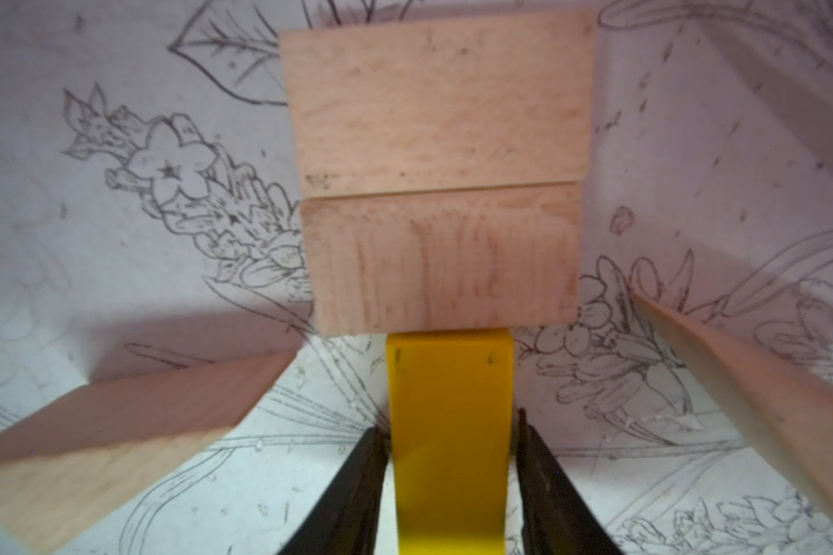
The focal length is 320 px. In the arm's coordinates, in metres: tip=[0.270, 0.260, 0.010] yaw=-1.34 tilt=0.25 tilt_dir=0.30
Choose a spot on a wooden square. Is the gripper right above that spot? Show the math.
Wooden square: at (441, 171)
Where the gripper would land: (451, 446)
Offset right in the picture ≈ -0.002 m
Offset up in the picture ≈ 0.072 m
Picture right, in the arm's axes = (cos(yaw), sin(yaw)) = (cos(-1.34), sin(-1.34)) = (0.229, -0.973)
Picture up, in the arm's axes = (-sin(yaw), cos(yaw)) = (0.973, 0.229)
Move = offset right × picture right + offset up × picture up = -0.002 × (0.229, -0.973) + 0.072 × (0.973, 0.229) = (0.070, 0.018) m
Goal = tip + move = (0.270, 0.260) + (0.070, 0.018) = (0.340, 0.278) m
Distance to move = √(0.070² + 0.018²) = 0.072 m
Lined up (within 0.02 m)? 0.072 ≥ 0.02, so no
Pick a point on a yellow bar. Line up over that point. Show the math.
Yellow bar: at (447, 373)
Where the gripper would land: (451, 446)
Offset right in the picture ≈ -0.001 m
Offset up in the picture ≈ 0.029 m
Picture right, in the arm's axes = (cos(yaw), sin(yaw)) = (cos(-1.34), sin(-1.34)) = (0.229, -0.973)
Picture up, in the arm's axes = (-sin(yaw), cos(yaw)) = (0.973, 0.229)
Move = offset right × picture right + offset up × picture up = -0.001 × (0.229, -0.973) + 0.029 × (0.973, 0.229) = (0.028, 0.008) m
Goal = tip + move = (0.270, 0.260) + (0.028, 0.008) = (0.298, 0.268) m
Distance to move = √(0.028² + 0.008²) = 0.029 m
Already lined up (within 0.02 m)? 0.029 ≥ 0.02, so no
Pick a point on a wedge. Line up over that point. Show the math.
Wedge: at (128, 428)
Where the gripper would land: (451, 446)
Offset right in the picture ≈ -0.070 m
Offset up in the picture ≈ 0.022 m
Picture right, in the arm's axes = (cos(yaw), sin(yaw)) = (cos(-1.34), sin(-1.34)) = (0.229, -0.973)
Picture up, in the arm's axes = (-sin(yaw), cos(yaw)) = (0.973, 0.229)
Move = offset right × picture right + offset up × picture up = -0.070 × (0.229, -0.973) + 0.022 × (0.973, 0.229) = (0.005, 0.073) m
Goal = tip + move = (0.270, 0.260) + (0.005, 0.073) = (0.275, 0.333) m
Distance to move = √(0.005² + 0.073²) = 0.073 m
Already lined up (within 0.02 m)? 0.073 ≥ 0.02, so no
